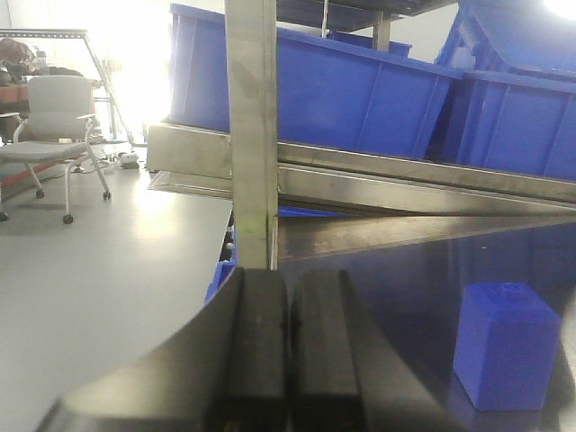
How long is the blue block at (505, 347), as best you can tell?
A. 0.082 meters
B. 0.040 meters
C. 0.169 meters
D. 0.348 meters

A

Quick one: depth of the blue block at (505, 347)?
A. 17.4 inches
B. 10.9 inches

B

